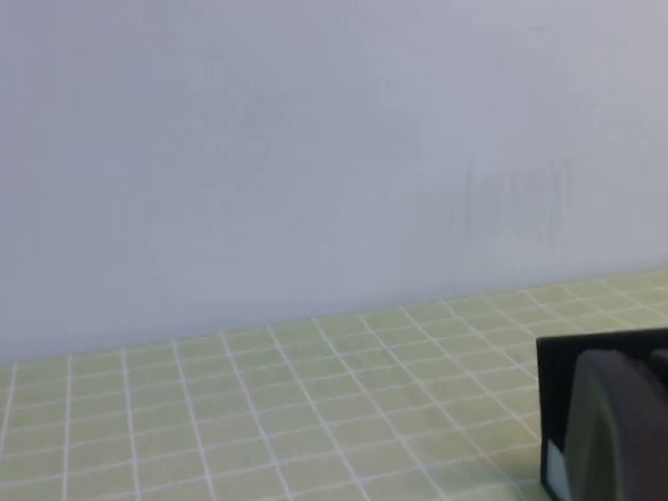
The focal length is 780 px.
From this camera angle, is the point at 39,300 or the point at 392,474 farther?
the point at 39,300

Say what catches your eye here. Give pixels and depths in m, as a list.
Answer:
- case (553, 403): 0.509 m

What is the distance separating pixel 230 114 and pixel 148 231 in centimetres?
13.4

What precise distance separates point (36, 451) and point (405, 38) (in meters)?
0.49

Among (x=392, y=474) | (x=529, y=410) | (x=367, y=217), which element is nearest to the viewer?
(x=392, y=474)

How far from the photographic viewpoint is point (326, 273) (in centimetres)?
80.4

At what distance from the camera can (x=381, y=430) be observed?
601mm

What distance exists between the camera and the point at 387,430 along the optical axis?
1.970 feet

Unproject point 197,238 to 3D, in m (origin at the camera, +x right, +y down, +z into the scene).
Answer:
(-0.131, -0.012, 0.755)

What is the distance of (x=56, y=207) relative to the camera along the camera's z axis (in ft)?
2.33

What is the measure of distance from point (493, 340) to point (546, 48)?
0.30m

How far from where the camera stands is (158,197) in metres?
0.73

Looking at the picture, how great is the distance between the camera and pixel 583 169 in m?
0.86

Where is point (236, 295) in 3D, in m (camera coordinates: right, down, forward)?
(-0.097, 0.045, 0.782)

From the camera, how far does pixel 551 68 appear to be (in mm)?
813

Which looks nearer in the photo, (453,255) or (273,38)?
(273,38)

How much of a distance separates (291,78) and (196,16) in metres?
0.10

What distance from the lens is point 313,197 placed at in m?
0.78
